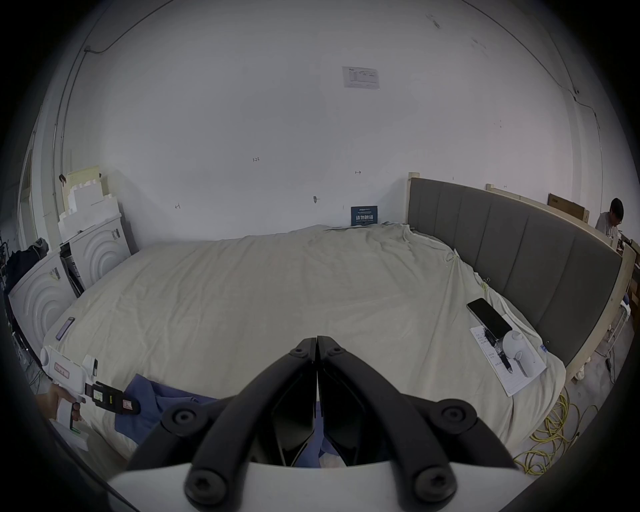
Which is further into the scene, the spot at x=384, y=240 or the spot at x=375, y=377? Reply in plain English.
Farther: the spot at x=384, y=240
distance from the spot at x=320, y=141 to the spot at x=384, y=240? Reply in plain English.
It comes to 0.683 meters.
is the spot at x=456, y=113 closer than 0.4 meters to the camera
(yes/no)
no
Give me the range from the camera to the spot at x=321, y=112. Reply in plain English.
0.903 meters or so.
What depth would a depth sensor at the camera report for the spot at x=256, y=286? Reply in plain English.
Somewhere near 0.599 meters.
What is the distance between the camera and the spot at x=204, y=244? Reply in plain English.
Estimated at 1.050 meters.
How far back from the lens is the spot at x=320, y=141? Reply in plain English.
About 0.982 meters from the camera.
